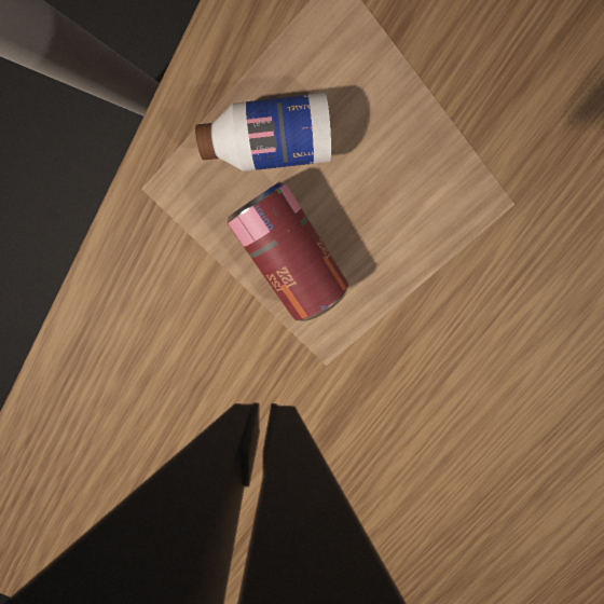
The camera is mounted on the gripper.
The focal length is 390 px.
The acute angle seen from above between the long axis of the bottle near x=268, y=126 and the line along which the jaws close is 8°.
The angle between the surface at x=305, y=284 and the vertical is 89°.
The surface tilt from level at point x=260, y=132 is 0°.
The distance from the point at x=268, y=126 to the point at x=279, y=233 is 8.7 cm.
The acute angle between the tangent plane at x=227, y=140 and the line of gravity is 55°.
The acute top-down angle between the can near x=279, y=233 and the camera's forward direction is 29°.
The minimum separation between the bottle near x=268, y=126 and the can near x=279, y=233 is 1.2 cm.
